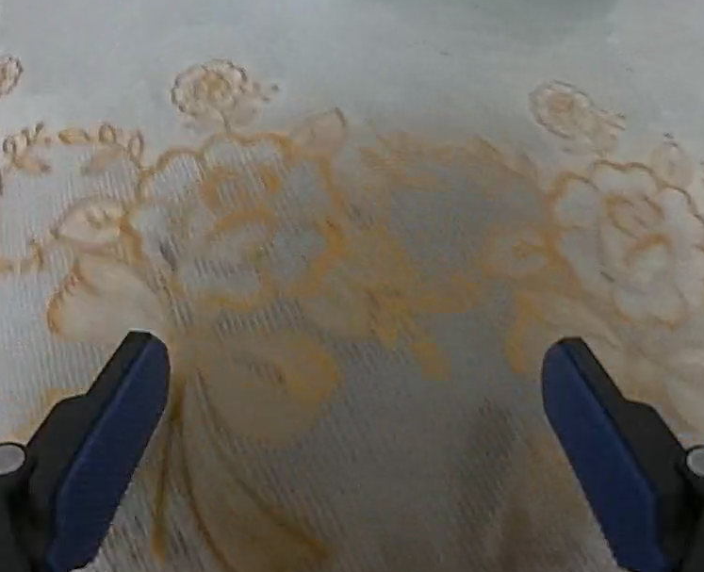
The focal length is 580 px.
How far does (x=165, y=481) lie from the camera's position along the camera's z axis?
123 mm

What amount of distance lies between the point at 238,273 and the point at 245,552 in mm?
69

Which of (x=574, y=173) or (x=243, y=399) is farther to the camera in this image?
(x=574, y=173)

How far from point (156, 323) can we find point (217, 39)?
4.13 inches

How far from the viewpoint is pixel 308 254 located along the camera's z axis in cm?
14.9

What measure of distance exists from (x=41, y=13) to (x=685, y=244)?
0.817 ft

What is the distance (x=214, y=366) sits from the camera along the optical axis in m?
0.14

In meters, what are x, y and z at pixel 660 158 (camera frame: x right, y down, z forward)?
(0.104, -0.039, 0.172)

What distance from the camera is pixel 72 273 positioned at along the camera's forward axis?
0.467 feet

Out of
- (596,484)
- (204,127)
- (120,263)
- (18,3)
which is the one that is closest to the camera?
(596,484)

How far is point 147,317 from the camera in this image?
0.457 ft

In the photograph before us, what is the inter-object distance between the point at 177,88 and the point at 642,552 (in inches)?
6.88

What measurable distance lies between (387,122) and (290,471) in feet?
0.35

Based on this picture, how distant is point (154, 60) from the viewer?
0.18m

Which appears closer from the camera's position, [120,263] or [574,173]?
[120,263]

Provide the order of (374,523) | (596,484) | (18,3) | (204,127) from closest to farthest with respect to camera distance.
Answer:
1. (596,484)
2. (374,523)
3. (204,127)
4. (18,3)

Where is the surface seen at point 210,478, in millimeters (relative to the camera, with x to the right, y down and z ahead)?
(-32, 44, 124)

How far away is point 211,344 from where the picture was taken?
13.8 centimetres

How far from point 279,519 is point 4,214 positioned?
4.53 inches

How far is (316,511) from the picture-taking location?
0.12m

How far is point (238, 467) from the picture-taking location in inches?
4.94

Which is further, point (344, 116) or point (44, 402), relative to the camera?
point (344, 116)

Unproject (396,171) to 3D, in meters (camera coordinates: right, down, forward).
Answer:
(0.013, -0.033, 0.163)
